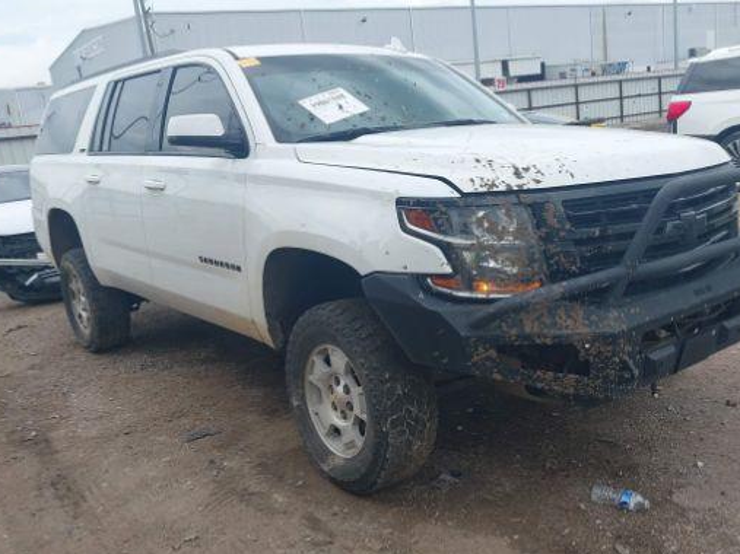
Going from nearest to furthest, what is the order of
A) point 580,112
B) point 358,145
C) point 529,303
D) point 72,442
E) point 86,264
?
point 529,303
point 358,145
point 72,442
point 86,264
point 580,112

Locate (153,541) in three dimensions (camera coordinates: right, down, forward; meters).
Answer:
(-0.88, 1.08, 3.26)

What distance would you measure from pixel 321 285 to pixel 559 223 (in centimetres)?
132

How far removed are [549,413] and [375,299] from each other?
5.27 ft

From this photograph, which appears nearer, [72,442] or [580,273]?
[580,273]

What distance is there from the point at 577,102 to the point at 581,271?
20.3m

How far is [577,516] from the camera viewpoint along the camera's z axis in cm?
314

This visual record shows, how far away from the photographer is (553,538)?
9.87 feet

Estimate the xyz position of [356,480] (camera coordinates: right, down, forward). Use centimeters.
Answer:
(-5, 85, 331)

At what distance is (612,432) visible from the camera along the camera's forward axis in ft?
12.7

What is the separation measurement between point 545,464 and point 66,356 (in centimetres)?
405

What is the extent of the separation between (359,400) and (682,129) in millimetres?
9223

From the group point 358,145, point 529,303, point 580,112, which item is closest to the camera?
point 529,303

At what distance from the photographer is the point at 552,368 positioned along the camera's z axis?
2.85 m

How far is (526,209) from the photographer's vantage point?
281cm

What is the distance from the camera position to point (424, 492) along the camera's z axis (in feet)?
11.3

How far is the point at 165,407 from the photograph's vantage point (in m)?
4.80

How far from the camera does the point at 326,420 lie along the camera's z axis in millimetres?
3534

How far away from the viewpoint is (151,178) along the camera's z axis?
179 inches

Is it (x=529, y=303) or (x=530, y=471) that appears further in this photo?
(x=530, y=471)

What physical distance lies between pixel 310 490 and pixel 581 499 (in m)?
1.18

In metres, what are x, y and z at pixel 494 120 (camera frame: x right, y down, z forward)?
(0.67, -0.85, 4.31)
